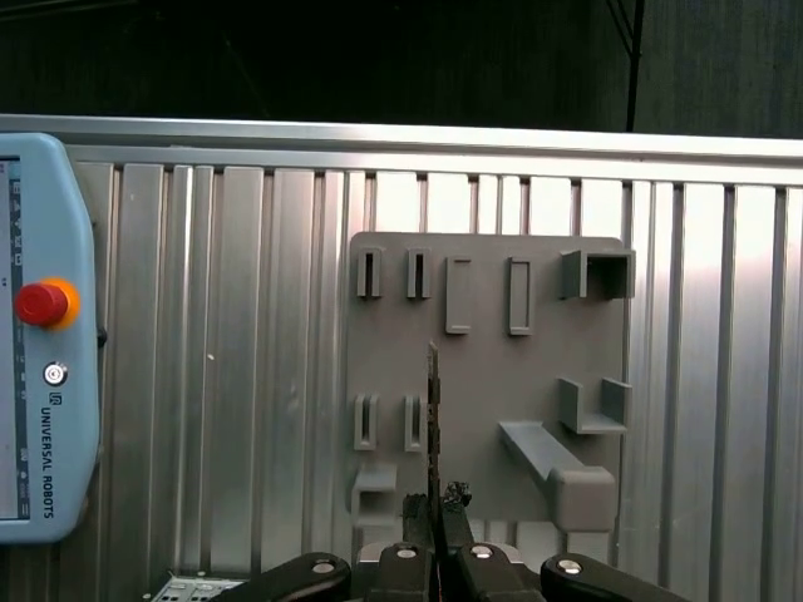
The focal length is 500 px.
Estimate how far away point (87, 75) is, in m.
1.17
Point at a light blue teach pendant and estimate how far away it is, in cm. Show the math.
Position in the image: (39, 339)
Edges: (50, 136), (50, 542)
Size in pixels = 542 − 136 = 406 px
Physical size ≈ 28.9 cm
Distance = focal length × physical size / size in pixels = 500 × 28.9 / 406 = 35.6 cm
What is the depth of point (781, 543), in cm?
37.8
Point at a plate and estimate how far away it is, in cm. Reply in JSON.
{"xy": [484, 376], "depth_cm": 37.5}
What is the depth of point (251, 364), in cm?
38.2
